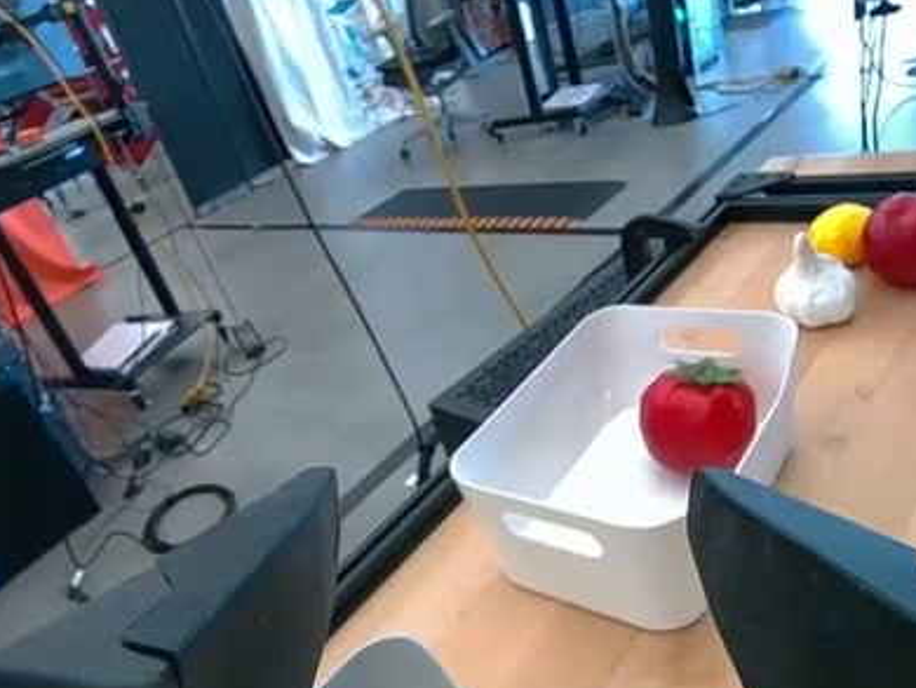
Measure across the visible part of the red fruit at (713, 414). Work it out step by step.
Real span ≈ 6.0 cm
Edge pixels: (642, 422), (754, 410)
Span in pixels = √((754 - 642)² + (422 - 410)²) = 113 px
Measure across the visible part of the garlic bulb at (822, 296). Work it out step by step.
Real span ≈ 5.8 cm
Edge pixels: (787, 268), (849, 318)
Span in pixels = √((849 - 787)² + (318 - 268)²) = 80 px
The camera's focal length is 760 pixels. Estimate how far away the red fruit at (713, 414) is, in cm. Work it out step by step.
Distance = focal length · real span / span in pixels = 760 · 6.0 / 113 = 40.4 cm
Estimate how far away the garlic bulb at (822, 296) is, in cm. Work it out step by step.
Distance = focal length · real span / span in pixels = 760 · 5.8 / 80 = 55.1 cm
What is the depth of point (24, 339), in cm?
319.7
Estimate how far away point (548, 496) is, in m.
0.495
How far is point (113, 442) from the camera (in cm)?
288.3
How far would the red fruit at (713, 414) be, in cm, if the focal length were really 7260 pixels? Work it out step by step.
Distance = focal length · real span / span in pixels = 7260 · 6.0 / 113 = 385.5 cm
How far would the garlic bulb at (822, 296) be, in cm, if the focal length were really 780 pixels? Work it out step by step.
Distance = focal length · real span / span in pixels = 780 · 5.8 / 80 = 56.5 cm
